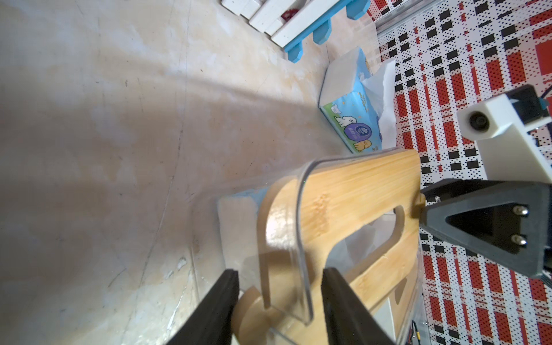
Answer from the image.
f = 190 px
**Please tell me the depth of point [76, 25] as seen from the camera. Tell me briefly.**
From the lens, point [76, 25] is about 11.1 cm away.

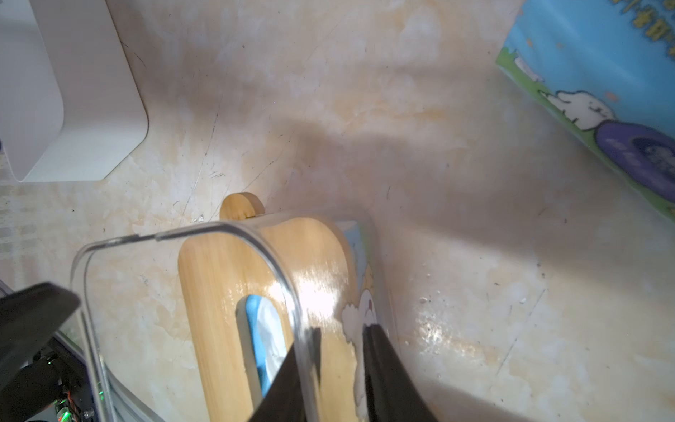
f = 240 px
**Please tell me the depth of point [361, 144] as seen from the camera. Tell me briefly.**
From the lens, point [361, 144] is about 16.2 cm away.

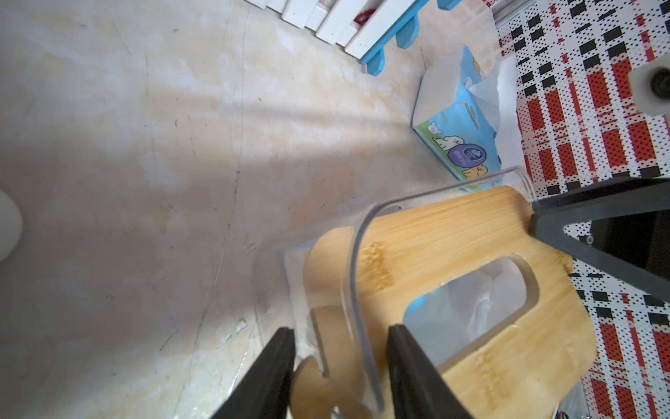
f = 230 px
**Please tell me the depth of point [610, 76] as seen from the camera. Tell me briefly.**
From the lens, point [610, 76] is about 46.1 cm away.

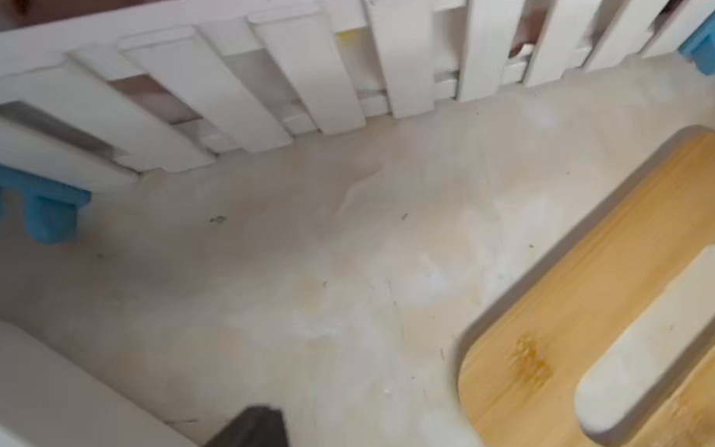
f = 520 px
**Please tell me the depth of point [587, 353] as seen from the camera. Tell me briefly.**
From the lens, point [587, 353] is about 21.8 cm away.

